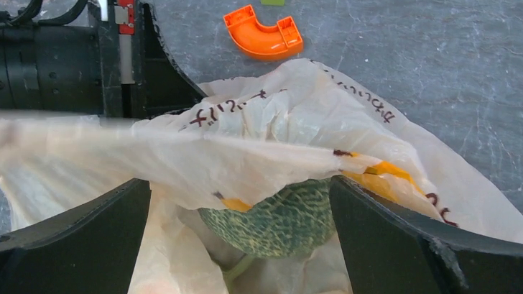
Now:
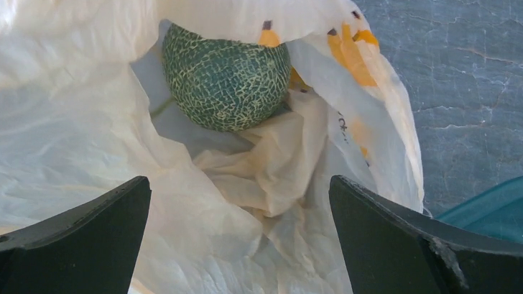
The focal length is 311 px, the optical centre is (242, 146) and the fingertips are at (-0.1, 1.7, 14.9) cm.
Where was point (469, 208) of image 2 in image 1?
out of view
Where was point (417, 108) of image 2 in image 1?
[517, 185]
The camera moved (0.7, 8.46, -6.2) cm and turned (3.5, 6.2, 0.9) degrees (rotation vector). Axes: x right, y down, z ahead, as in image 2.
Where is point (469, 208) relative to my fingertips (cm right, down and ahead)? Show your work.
Same point in image 1: out of view, so can't triangulate
Estimated depth ≈ 21.7 cm
Right of the camera ≈ 16.1 cm
Down from the camera ≈ 4.4 cm
Offset = (right, down, depth) − fingertips = (16.1, 4.4, 21.7) − (-0.1, 1.7, 14.9) = (16.2, 2.7, 6.8) cm
Would the fingertips close on that exact spot? no
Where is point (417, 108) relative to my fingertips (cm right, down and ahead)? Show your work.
Same point in image 1: (517, 185)
Lens distortion: small
Without the rotation = (517, 185) rotated by (-3.5, -6.2, -0.9) degrees = (465, 197)
Shift in y = 197 − 108 = 89 px
Pixels from centre = 197 − 146 = 51 px
Depth = (focal length × move down − pixels from centre × move ahead) / shift = (311 × 8.46 − 51 × (-6.2)) / 89 = (2631.06 − (-316.2)) / 89 = 2947.26 / 89 = 33.1 cm
Right of the camera ≈ 18.9 cm
Down from the camera ≈ -4.1 cm
Offset = (right, down, depth) − fingertips = (18.9, -4.1, 33.1) − (-0.1, 1.7, 14.9) = (19.0, -5.8, 18.2) cm
Would the fingertips close on that exact spot? no
